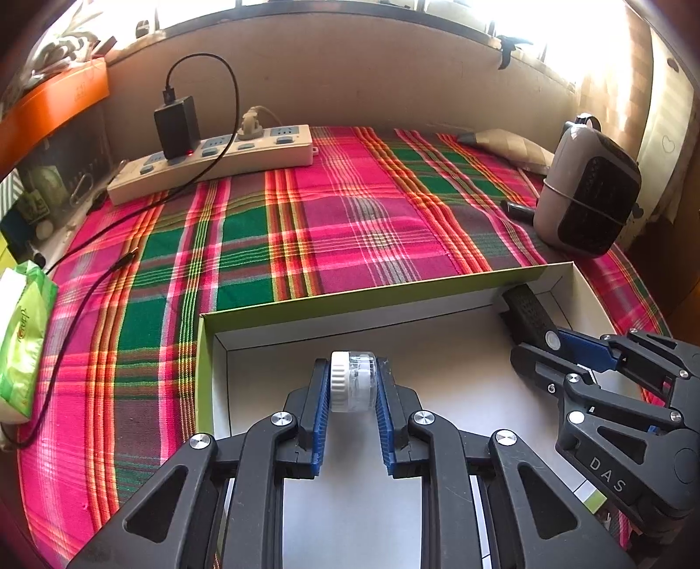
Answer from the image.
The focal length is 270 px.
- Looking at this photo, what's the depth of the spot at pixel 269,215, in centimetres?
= 20.1
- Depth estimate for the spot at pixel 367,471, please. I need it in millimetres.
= 103
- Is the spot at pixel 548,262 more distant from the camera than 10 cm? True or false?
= True.
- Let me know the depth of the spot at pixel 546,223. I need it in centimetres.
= 19.8
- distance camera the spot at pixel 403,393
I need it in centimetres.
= 9.2
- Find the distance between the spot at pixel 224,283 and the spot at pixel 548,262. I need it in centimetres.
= 27.1
